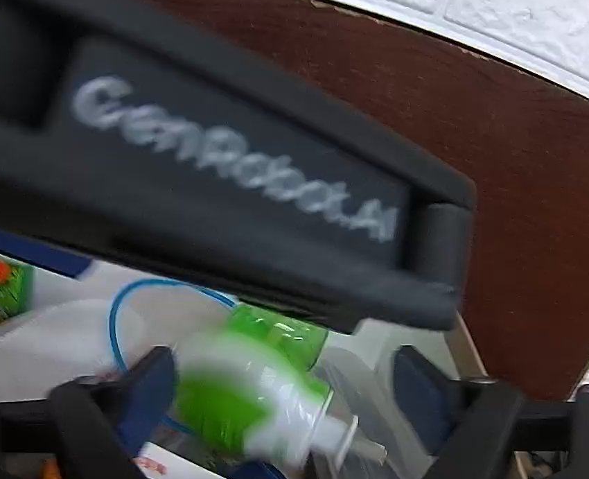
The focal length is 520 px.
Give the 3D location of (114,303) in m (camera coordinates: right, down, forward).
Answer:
(-0.088, 0.032, 0.242)

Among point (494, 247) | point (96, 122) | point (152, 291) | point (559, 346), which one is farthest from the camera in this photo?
point (559, 346)

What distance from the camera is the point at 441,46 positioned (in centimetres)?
24.3

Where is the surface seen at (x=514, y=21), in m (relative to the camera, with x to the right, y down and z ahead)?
(0.133, -0.131, 0.273)

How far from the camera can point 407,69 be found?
0.812 feet

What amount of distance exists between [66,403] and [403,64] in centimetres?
22.3

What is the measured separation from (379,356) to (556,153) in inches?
6.14

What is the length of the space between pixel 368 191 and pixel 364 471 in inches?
7.35

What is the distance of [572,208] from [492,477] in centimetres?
26.2

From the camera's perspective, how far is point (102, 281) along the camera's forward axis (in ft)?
0.90

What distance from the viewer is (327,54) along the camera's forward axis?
24.4 cm

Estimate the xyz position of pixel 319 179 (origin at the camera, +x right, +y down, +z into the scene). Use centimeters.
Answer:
(0.2, -0.6, 5.1)

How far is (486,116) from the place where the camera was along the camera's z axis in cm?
25.8

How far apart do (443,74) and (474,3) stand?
0.210ft

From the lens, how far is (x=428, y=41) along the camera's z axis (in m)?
0.24

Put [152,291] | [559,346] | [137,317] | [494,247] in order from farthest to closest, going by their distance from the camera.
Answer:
[559,346]
[494,247]
[152,291]
[137,317]

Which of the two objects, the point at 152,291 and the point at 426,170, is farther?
the point at 152,291

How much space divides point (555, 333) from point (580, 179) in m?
0.11

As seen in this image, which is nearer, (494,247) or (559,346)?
(494,247)

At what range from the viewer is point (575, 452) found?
2.56 inches

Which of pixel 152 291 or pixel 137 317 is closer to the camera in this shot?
pixel 137 317

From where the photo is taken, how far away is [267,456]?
0.20m

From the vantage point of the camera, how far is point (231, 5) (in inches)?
9.18
